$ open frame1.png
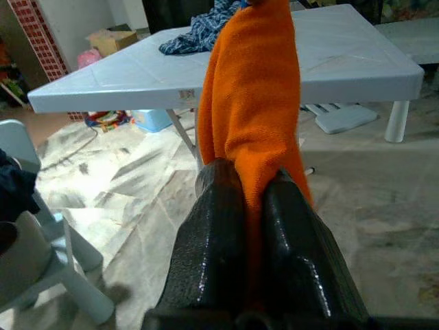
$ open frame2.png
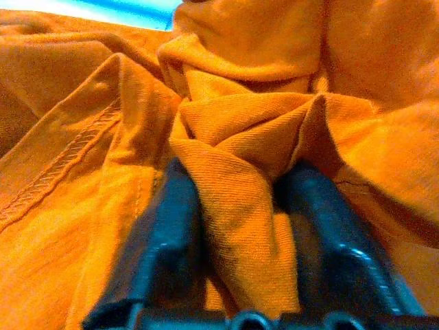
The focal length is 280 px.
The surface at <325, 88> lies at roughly 95 millimetres from the camera.
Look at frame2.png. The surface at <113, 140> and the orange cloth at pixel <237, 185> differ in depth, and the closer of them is the orange cloth at pixel <237, 185>.
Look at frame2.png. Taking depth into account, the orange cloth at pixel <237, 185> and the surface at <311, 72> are 55 millimetres apart.
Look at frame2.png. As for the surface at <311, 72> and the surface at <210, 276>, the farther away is the surface at <311, 72>.
